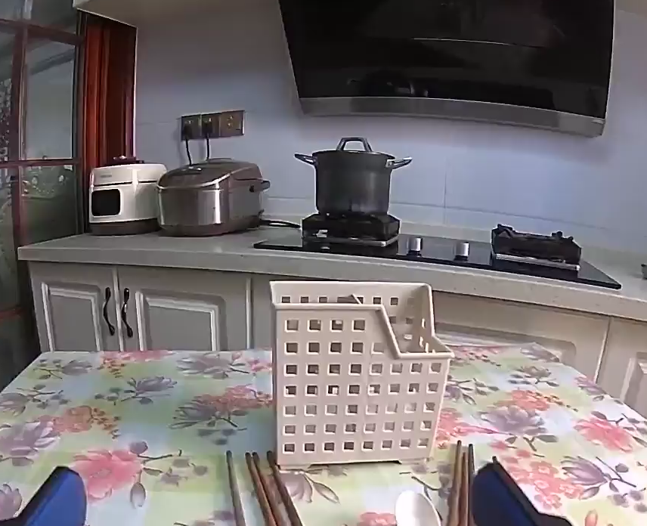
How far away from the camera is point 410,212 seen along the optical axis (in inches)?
56.89

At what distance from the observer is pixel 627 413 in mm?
489

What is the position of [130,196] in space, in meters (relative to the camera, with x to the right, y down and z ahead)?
(-0.579, -0.217, 1.330)

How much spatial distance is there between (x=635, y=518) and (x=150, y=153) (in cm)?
181.4

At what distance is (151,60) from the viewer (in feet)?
5.381

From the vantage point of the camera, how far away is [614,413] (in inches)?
19.28

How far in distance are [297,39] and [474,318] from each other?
91.9 cm

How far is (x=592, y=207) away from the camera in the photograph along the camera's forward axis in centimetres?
126.3

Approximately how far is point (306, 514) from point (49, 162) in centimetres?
163.2

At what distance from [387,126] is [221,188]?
554 millimetres

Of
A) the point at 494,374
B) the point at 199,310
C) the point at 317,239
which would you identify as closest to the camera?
the point at 494,374

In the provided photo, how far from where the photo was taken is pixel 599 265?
107.8cm

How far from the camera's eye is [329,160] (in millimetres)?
1126

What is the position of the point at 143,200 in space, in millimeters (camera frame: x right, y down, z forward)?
(-544, -204, 1351)

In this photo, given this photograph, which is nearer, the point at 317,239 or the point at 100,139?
the point at 317,239

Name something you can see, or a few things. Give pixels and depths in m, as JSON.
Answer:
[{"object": "pot", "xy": [351, 176], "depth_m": 1.115}, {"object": "table", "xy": [70, 418], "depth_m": 0.428}, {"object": "cream perforated utensil holder", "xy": [354, 384], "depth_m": 0.362}]

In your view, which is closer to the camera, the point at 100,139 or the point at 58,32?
the point at 58,32

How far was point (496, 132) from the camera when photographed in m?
1.323
